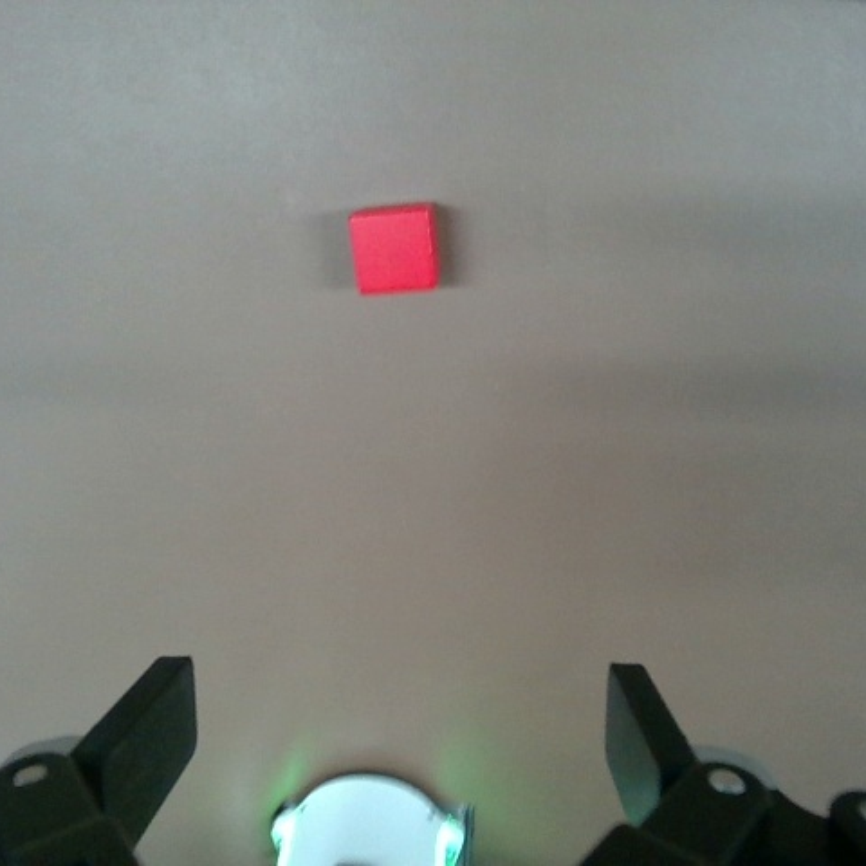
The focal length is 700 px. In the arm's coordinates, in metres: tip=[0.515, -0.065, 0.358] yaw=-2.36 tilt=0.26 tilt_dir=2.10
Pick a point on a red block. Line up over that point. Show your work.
Red block: pixel (394, 239)
Where the gripper would land: (462, 360)
Offset right in the picture: about -0.038 m
Offset up in the picture: about 0.088 m
Picture right, in the arm's axes = (cos(yaw), sin(yaw)) = (cos(-2.36), sin(-2.36)) = (-0.710, -0.704)
Picture up, in the arm's axes = (-sin(yaw), cos(yaw)) = (0.704, -0.710)
Move = offset right * picture right + offset up * picture up = -0.038 * (-0.710, -0.704) + 0.088 * (0.704, -0.710) = (0.089, -0.036) m
Target = tip + move = (0.515, -0.065) + (0.089, -0.036) = (0.604, -0.101) m
Distance to move = sqrt(0.089^2 + (-0.036)^2) = 0.096 m
Already lined up (within 0.02 m)? 0.096 >= 0.02, so no
